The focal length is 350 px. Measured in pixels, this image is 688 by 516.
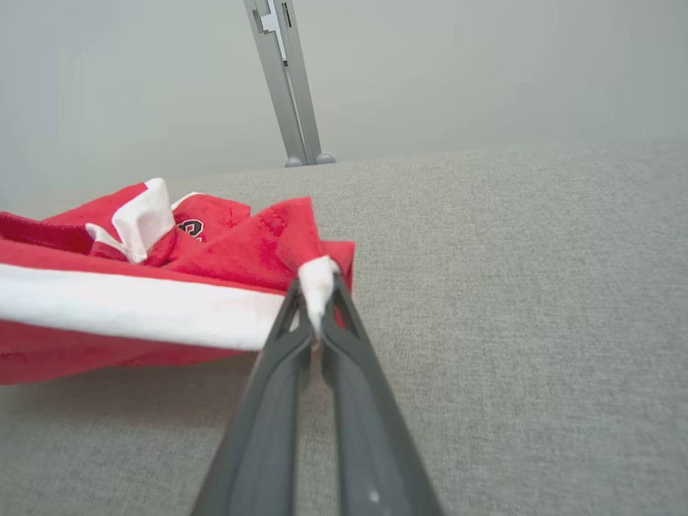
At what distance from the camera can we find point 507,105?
62.0cm

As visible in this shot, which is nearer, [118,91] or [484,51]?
[484,51]

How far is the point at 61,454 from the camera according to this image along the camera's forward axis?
0.548 feet

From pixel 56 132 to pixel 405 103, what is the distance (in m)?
0.771

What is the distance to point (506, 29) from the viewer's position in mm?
550

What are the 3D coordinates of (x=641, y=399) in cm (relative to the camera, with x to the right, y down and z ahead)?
(12.3, 5.9, 15.7)

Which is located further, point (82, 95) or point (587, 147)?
point (82, 95)

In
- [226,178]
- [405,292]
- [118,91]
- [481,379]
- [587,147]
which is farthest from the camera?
[118,91]

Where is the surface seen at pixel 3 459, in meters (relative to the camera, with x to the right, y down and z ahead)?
(-0.186, 0.111, 0.169)

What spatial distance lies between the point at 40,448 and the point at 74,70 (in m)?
0.770

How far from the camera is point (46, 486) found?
0.157m

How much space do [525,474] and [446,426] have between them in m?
0.032

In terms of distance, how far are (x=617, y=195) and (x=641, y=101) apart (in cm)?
47.8

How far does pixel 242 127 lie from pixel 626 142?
0.601 metres

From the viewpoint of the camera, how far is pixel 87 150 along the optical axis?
29.77 inches

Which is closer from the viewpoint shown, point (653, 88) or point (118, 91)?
point (653, 88)

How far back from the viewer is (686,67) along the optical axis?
1.827ft

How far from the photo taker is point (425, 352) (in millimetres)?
185

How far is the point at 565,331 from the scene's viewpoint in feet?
0.605

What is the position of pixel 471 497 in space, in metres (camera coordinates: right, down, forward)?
(0.048, 0.090, 0.138)

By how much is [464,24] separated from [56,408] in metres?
0.670

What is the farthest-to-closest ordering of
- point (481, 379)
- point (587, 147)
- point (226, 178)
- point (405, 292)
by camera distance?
point (226, 178) → point (587, 147) → point (405, 292) → point (481, 379)

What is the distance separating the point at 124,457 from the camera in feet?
0.532
